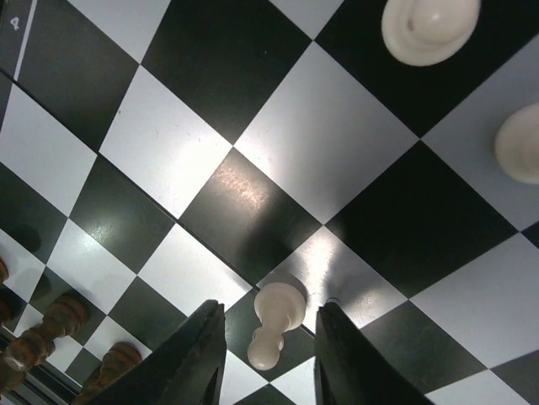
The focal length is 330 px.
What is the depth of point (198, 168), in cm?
9.2
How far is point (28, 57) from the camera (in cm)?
9.2
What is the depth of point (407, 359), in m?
0.099
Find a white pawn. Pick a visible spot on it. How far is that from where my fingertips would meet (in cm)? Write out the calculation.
Where the fingertips would meet: pixel (273, 319), depth ≈ 9.5 cm
White pawn: pixel (280, 304), depth ≈ 9.5 cm
Ahead = object depth - fingertip depth = 9.5 - 9.5 = 0.0 cm
Right of the fingertips ≈ 0.2 cm
Down from the fingertips ≈ -0.5 cm
Straight-line distance = sqrt(ahead^2 + right^2 + down^2) = sqrt(0.0^2 + 0.2^2 + (-0.5)^2) = 0.5 cm
